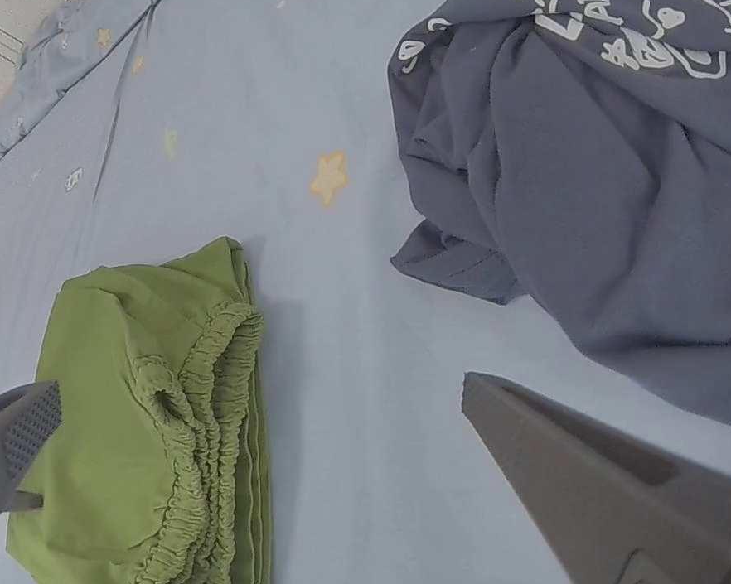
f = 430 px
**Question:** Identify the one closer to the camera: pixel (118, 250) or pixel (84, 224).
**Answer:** pixel (118, 250)

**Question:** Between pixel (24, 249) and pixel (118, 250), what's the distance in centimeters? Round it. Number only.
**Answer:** 30

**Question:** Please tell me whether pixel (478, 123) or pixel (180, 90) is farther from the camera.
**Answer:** pixel (180, 90)

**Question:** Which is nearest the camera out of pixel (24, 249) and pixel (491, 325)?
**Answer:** pixel (491, 325)

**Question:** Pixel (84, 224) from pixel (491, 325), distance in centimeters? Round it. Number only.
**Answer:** 44

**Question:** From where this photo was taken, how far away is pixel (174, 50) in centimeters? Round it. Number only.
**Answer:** 43

